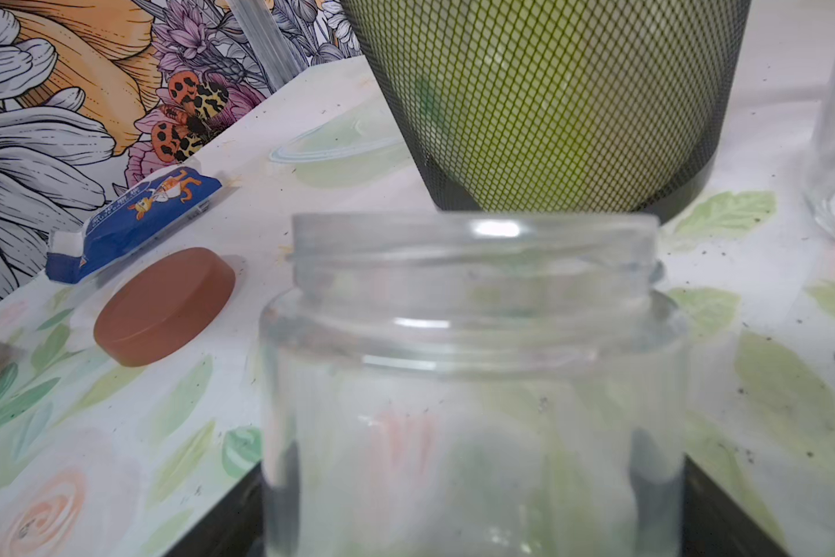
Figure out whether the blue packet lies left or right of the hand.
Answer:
left
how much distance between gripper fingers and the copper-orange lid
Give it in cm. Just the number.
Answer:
23.8
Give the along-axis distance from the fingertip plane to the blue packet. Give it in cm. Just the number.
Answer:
25.3
